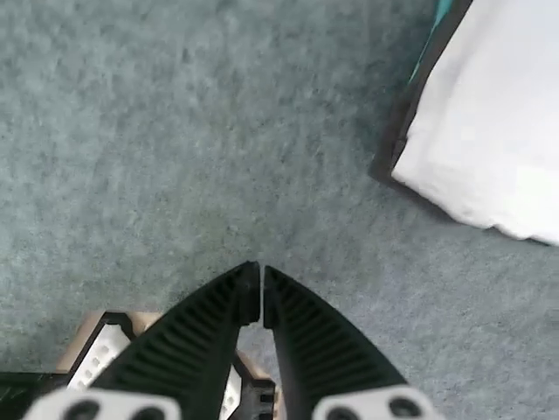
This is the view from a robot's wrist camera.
Question: depth from camera for the folded white shirt located at (489, 122)
Answer in inches. Tell me briefly.
Answer: 6.0 inches or so.

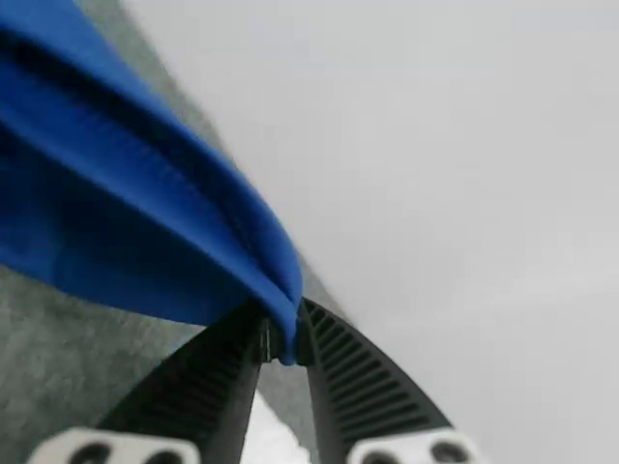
Question: depth from camera for the spot at pixel (45, 297)
Answer in inches. Tell me briefly.
Answer: 10.4 inches or so.

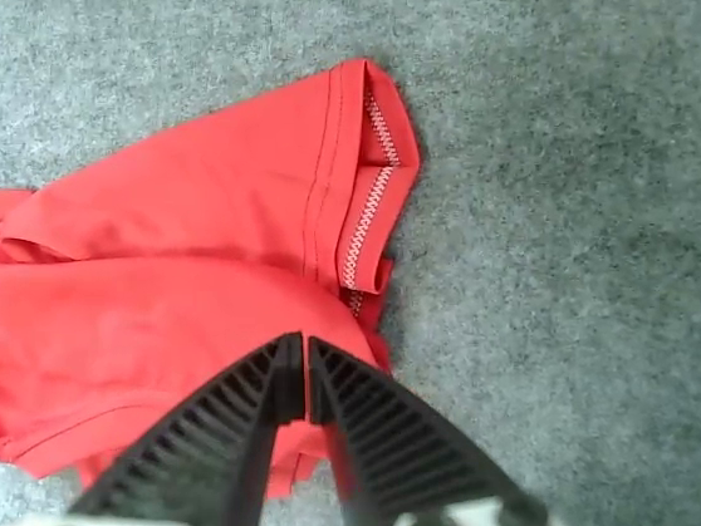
Question: depth from camera for the red shirt located at (151, 290)
Answer in inches. Tell me briefly.
Answer: 9.5 inches or so.

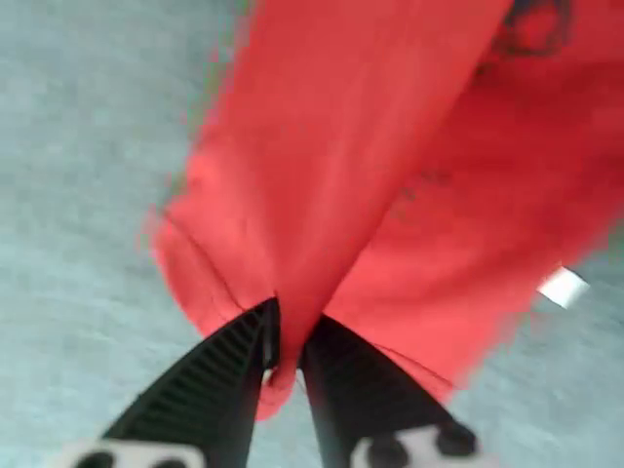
Question: depth from camera for the spot at pixel (401, 267)
Answer in inches. Tell me briefly.
Answer: 7.5 inches or so.

